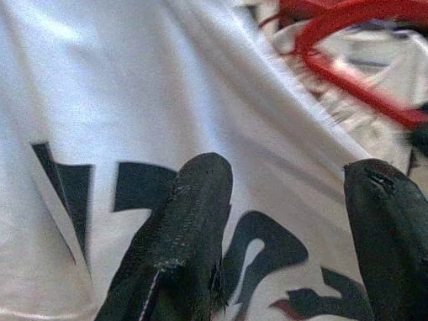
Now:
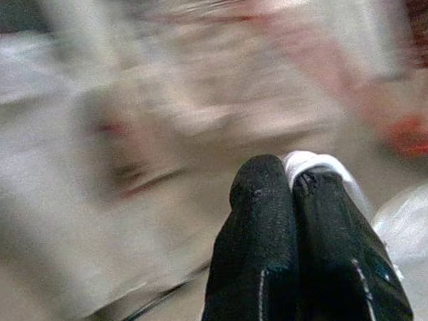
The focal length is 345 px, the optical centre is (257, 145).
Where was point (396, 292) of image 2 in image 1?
on the gripper
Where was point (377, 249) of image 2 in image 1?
on the gripper
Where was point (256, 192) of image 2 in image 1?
on the gripper
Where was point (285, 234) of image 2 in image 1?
on the gripper
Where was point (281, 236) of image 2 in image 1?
on the gripper
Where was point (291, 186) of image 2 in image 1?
on the gripper
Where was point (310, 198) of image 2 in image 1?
on the gripper
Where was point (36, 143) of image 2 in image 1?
hidden
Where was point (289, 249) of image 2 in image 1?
on the gripper
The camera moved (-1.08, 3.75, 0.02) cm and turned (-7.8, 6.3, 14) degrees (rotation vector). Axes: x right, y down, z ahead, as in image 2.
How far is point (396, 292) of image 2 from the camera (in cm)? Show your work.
Match in image 1: it moves with the camera, so can't triangulate
Depth by eye ≈ 5.9 cm
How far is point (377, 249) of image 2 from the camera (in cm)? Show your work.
Match in image 1: it moves with the camera, so can't triangulate
Depth by eye ≈ 6.3 cm
